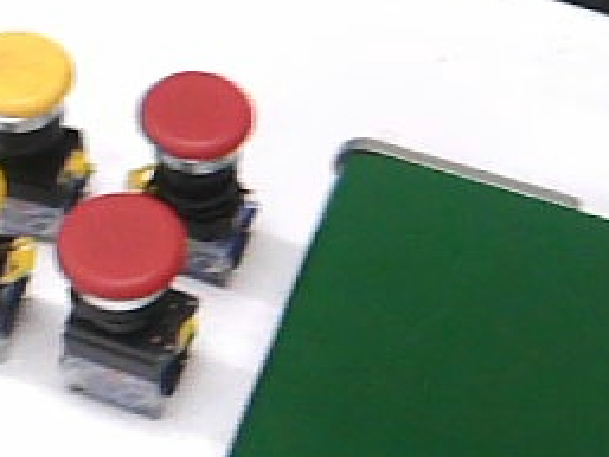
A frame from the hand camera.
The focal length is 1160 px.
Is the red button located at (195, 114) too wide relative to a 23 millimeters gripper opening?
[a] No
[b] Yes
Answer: b
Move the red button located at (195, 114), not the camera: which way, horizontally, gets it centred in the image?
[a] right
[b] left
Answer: a
